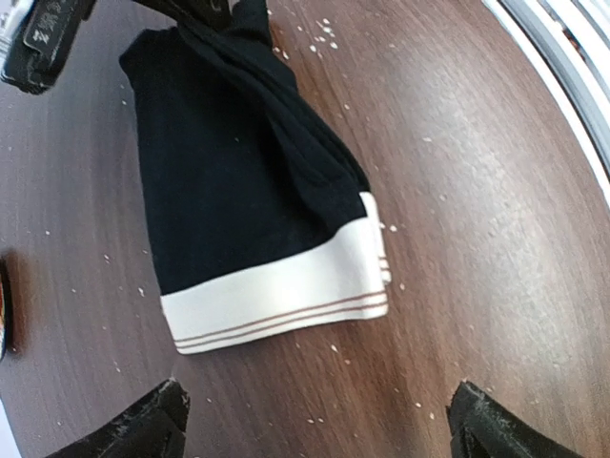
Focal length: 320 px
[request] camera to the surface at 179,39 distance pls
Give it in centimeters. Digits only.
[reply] 19.7
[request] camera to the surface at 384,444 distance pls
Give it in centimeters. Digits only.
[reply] 14.4
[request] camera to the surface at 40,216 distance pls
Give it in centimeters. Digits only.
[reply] 25.2
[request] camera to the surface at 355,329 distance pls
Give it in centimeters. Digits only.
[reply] 15.5
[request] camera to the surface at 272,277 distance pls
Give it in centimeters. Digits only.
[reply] 16.5
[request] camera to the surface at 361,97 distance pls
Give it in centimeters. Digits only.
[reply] 16.5
